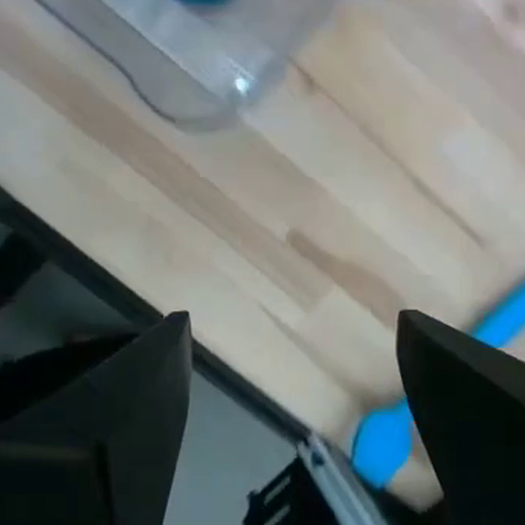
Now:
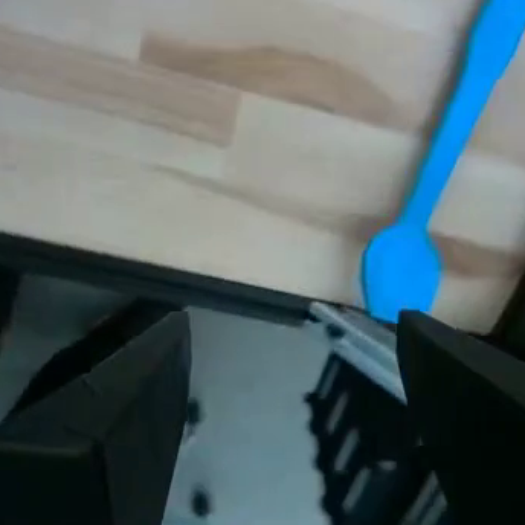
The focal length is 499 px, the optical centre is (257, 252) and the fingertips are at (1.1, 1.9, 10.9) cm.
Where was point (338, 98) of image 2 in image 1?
[387, 313]
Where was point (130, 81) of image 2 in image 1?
[272, 249]
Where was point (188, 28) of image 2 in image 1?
[323, 237]
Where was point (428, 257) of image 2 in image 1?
[405, 443]
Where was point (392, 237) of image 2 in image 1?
[387, 419]
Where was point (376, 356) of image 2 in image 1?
[340, 492]
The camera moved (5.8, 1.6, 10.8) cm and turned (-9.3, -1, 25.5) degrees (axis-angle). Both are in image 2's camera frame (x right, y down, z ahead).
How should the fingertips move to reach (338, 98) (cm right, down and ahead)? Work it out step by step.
In image 1: (387, 313)
Lens distortion: small
Without the rotation = (387, 313) rotated by (9.3, 1, -25.5) degrees = (392, 170)
Shift in y = 170 - 98 = 72 px
Pixels from centre = 170 - 252 = -82 px
Depth = (focal length * move down - pixels from centre * move ahead) / shift = (499 * 1.6 - (-82) * 10.8) / 72 = (798.4 - (-885.6)) / 72 = 1684 / 72 = 23.4 cm
Right of the camera = (x - centre x) * depth / focal length = (338 - 257) * 23.4 / 499 = 3.8 cm
Down from the camera = (y - centre y) * depth / focal length = (98 - 252) * 23.4 / 499 = -7.2 cm
Offset = (right, down, depth) - fingertips = (3.8, -7.2, 23.4) - (1.1, 1.9, 10.9) = (2.7, -9.1, 12.5) cm
If I closed now, would that point be between the fingertips? no
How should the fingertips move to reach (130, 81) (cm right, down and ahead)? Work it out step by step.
In image 1: (272, 249)
Lens distortion: small
Without the rotation = (272, 249) rotated by (9.3, 1, -25.5) degrees = (260, 162)
Shift in x = 260 - 130 = 130 px
Pixels from centre = 260 - 257 = 3 px
Depth = (focal length * move right - pixels from centre * move ahead) / shift = (499 * 5.8 - 3 * 10.8) / 130 = (2894.2 - 32.4) / 130 = 2861.8 / 130 = 22.0 cm
Right of the camera = (x - centre x) * depth / focal length = (130 - 257) * 22.0 / 499 = -5.6 cm
Down from the camera = (y - centre y) * depth / focal length = (81 - 252) * 22.0 / 499 = -7.5 cm
Offset = (right, down, depth) - fingertips = (-5.6, -7.5, 22.0) - (1.1, 1.9, 10.9) = (-6.7, -9.4, 11.1) cm
If I closed now, would that point be between the fingertips? no
